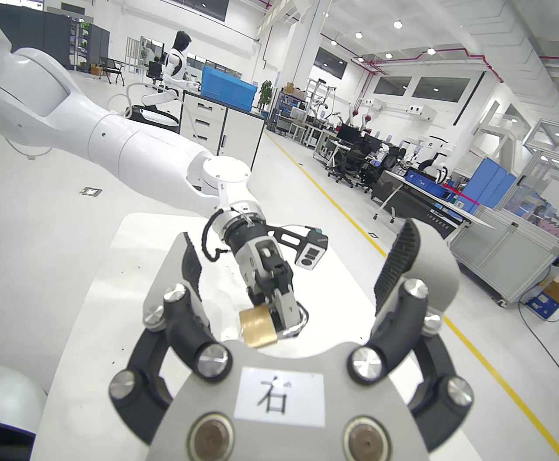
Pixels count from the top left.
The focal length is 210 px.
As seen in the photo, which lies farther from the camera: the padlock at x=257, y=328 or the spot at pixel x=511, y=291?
the spot at pixel x=511, y=291
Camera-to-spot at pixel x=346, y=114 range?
roughly 677 cm
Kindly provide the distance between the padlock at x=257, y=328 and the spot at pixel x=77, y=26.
roughly 818 cm
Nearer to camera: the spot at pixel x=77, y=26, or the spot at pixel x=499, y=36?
the spot at pixel x=499, y=36
